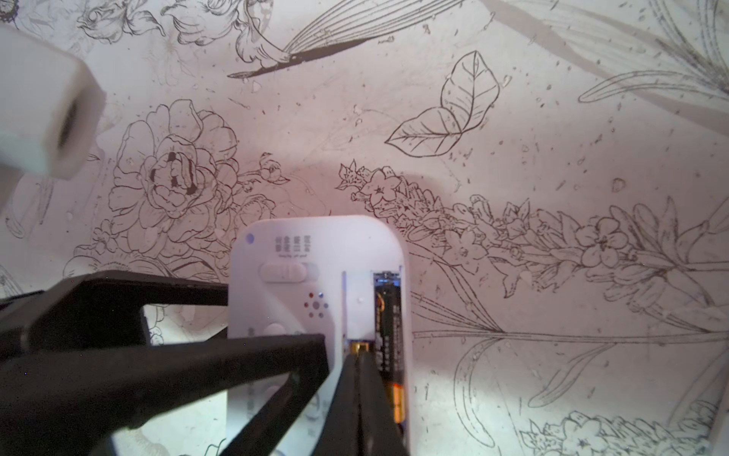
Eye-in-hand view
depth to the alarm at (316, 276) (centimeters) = 10.2
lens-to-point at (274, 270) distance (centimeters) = 10.5
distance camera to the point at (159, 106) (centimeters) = 18.6
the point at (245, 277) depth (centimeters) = 10.8
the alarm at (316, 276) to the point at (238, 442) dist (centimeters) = 5.3
